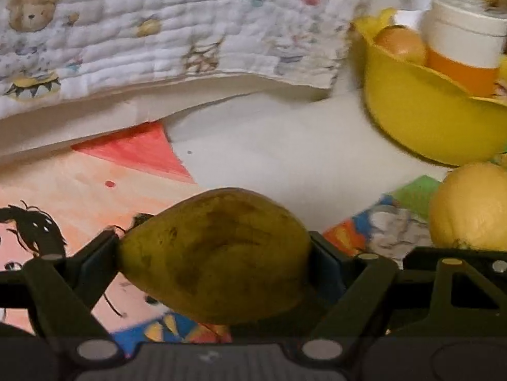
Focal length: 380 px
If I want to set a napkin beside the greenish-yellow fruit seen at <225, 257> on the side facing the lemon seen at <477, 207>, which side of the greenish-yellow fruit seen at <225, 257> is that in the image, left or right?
right

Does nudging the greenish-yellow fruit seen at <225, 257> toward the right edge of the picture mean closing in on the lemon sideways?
yes

